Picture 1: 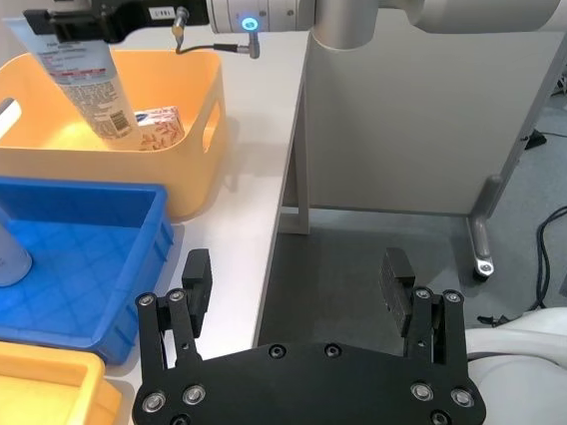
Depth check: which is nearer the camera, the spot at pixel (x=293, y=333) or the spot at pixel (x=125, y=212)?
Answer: The spot at pixel (x=125, y=212)
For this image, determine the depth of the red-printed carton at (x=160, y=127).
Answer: About 45.1 centimeters
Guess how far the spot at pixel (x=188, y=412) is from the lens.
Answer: About 11.0 centimeters
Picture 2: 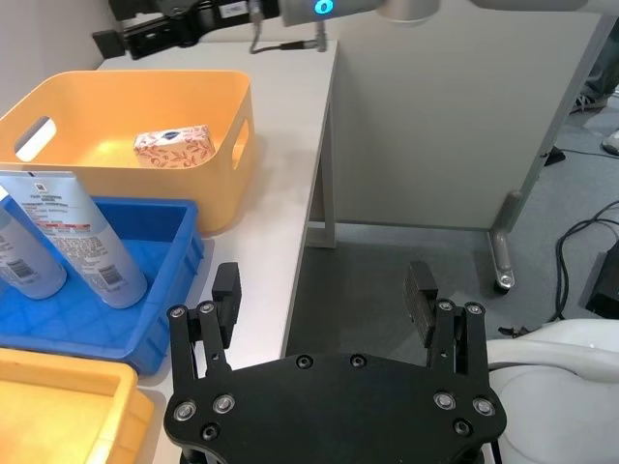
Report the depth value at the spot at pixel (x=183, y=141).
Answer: About 44.6 centimeters
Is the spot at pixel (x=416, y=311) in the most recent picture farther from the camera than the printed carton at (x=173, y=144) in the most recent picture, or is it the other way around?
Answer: The printed carton at (x=173, y=144) in the most recent picture
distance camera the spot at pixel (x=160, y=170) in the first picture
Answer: About 39.7 centimeters
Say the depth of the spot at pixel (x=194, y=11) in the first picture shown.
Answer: About 32.7 centimeters
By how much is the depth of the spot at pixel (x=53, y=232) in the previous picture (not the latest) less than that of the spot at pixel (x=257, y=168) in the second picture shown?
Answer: 8.4 centimeters
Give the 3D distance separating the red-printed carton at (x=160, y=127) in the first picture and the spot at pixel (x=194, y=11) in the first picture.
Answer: About 15.7 centimeters
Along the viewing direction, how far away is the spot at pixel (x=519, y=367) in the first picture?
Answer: About 67.7 centimeters
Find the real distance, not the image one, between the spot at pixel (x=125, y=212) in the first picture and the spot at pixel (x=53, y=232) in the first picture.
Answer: About 10.0 centimeters
